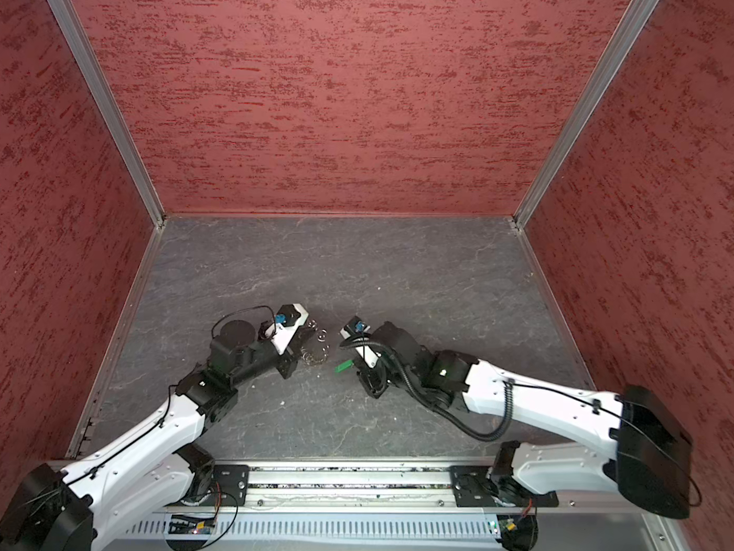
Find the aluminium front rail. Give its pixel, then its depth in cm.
(434, 484), 76.6 cm
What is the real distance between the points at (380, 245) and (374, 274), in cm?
11.6
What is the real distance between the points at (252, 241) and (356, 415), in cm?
59.3
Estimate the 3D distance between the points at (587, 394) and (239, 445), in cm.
64.6
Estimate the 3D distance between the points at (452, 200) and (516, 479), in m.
0.81
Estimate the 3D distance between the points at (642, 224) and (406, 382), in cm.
64.7
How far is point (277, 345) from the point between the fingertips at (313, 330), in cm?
10.4
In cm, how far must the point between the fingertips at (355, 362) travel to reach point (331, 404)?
13.0
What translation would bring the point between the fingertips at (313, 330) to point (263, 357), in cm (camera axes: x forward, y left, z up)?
-10.3, 8.6, -2.7
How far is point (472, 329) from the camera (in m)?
0.99
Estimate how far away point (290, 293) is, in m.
1.05
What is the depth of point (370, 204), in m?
1.24
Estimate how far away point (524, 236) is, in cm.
126.4
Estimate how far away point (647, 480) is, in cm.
42.9
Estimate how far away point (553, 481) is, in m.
0.58
